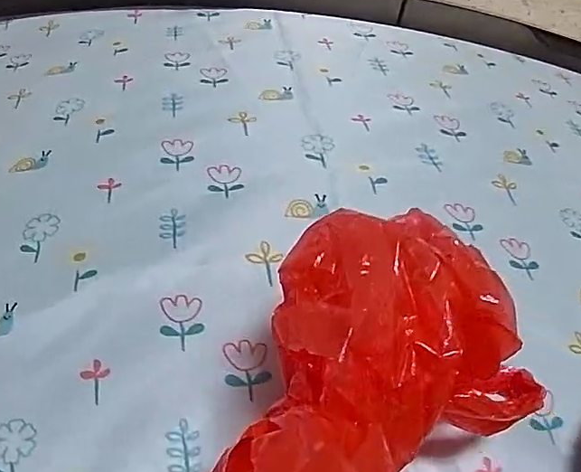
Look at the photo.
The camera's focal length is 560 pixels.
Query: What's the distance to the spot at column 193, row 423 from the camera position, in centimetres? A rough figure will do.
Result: Somewhere near 17 cm.
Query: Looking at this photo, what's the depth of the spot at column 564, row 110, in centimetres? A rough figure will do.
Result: The camera is 35 cm from the spot at column 564, row 110.
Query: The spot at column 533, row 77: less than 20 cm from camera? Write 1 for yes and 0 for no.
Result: 0
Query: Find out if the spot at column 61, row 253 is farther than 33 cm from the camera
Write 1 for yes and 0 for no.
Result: 0
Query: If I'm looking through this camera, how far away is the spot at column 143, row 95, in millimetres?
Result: Looks like 296 mm.
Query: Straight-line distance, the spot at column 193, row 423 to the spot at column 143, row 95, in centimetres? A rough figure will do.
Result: Around 20 cm, point to point.
